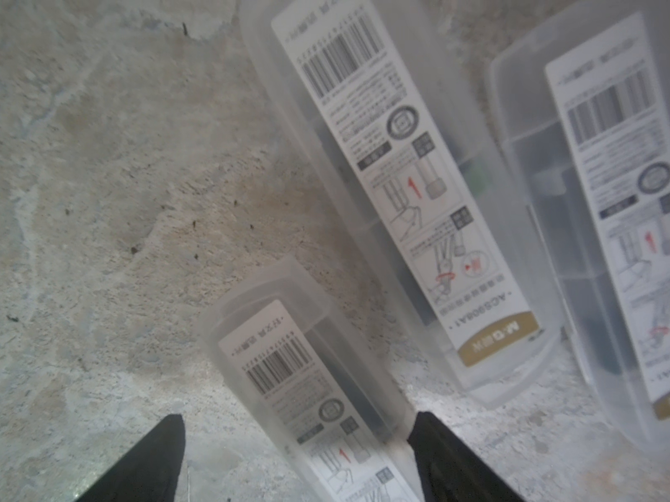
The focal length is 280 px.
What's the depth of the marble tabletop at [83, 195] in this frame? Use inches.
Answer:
3.5
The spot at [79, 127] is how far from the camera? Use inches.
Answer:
3.4
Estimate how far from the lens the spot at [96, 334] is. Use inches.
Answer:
3.8
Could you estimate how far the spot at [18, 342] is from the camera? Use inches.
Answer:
3.7
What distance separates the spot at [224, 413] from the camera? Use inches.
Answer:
4.1
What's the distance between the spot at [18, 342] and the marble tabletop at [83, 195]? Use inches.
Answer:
2.5
